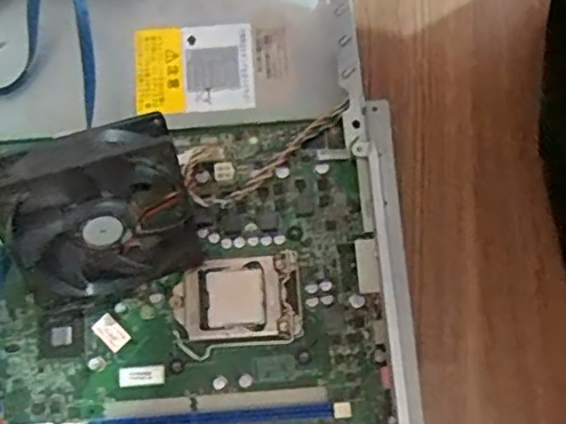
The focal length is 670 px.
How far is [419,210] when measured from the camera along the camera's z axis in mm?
398

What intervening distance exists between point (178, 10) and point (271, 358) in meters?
0.232

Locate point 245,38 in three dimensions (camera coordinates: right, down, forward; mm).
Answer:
(-24, -111, 432)

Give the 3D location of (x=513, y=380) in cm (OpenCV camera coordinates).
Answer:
(13.1, 9.5, 37.9)

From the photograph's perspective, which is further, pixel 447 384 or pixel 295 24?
pixel 295 24

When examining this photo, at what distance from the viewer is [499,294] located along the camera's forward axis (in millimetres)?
393

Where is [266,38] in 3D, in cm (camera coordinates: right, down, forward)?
(-1.0, -11.1, 43.2)

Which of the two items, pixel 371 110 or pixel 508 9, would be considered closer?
pixel 371 110

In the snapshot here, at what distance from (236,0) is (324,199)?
5.91 inches

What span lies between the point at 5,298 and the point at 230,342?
0.423ft

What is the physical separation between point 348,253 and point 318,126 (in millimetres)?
78

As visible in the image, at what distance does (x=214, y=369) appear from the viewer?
37.1 cm

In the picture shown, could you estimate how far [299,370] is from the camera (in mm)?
370

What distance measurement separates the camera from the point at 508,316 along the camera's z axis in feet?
1.280

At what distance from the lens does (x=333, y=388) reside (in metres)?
0.367

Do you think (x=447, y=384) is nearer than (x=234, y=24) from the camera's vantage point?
Yes

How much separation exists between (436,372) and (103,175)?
21.0cm

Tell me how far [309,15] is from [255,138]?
9.5 centimetres

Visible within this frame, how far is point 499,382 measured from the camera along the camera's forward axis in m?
0.378

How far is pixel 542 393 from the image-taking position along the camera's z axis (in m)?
0.377

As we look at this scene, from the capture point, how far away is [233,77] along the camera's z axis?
0.427 m
